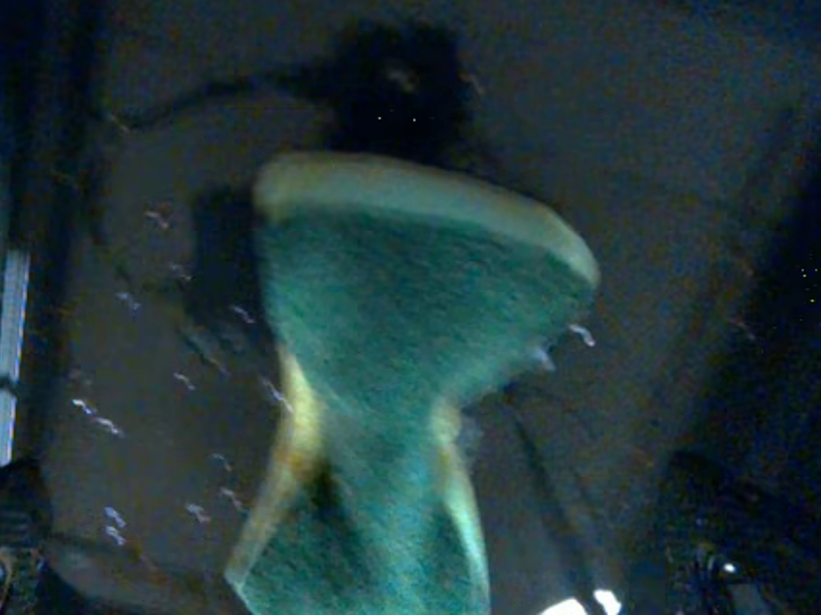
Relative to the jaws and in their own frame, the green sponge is 1.2 centimeters right, 2.7 centimeters up and 2.0 centimeters forward.
